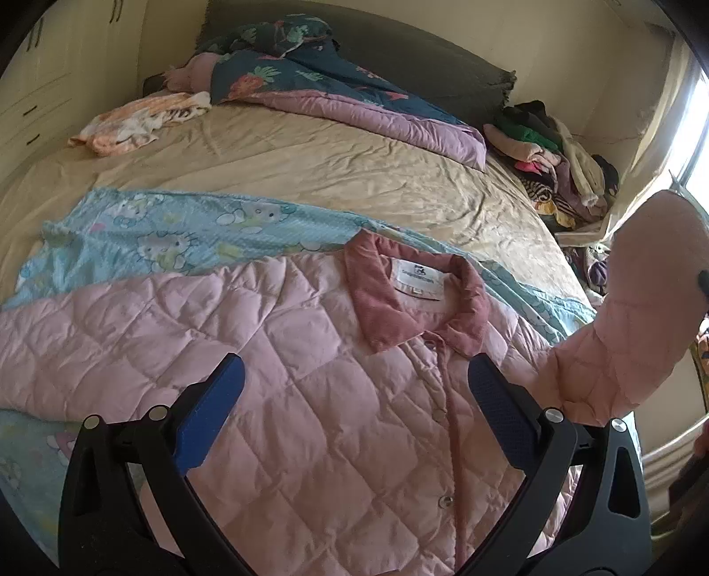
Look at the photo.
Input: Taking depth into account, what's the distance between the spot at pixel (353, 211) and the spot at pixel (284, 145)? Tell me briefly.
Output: Close to 0.327 m.
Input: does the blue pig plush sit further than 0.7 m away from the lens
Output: I can't spot any blue pig plush.
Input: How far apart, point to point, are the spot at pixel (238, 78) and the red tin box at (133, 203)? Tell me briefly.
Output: I don't see the red tin box anywhere in the frame.
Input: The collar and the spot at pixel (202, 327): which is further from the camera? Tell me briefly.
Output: The collar lies farther out.
